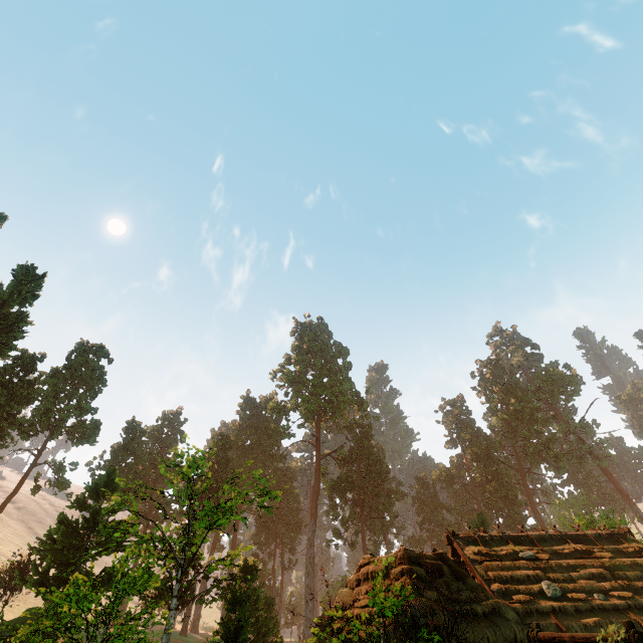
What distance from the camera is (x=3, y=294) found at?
3662 cm

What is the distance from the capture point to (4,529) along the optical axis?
75.4 meters

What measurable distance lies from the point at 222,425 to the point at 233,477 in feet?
189

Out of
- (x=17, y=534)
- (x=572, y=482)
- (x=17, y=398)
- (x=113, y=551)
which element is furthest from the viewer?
(x=17, y=534)

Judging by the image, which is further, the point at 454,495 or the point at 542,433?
the point at 454,495

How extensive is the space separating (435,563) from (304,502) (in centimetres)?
5650

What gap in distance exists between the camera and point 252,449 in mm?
56938

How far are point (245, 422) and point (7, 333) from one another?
38.1 m

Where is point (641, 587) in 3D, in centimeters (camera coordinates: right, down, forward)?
(1703, 1414, 1711)

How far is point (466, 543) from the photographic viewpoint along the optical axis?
19953mm

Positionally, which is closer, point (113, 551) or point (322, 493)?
point (113, 551)

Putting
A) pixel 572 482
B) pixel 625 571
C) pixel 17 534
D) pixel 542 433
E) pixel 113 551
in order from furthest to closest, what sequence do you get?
1. pixel 17 534
2. pixel 572 482
3. pixel 542 433
4. pixel 113 551
5. pixel 625 571

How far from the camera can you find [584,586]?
16953 millimetres

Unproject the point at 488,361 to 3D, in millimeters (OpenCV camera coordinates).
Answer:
(34763, 8247, 66812)

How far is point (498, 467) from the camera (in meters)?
55.3

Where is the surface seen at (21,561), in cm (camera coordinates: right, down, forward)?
(-3037, 2427, 3256)

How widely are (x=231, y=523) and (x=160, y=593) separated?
27472 mm

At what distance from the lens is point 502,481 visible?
51906mm

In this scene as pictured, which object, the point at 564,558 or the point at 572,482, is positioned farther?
the point at 572,482

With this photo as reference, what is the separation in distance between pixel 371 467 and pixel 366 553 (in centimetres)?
1150

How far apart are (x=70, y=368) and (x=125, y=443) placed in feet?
44.4

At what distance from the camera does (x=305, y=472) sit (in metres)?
68.5

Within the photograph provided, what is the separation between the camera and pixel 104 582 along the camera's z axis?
918 inches
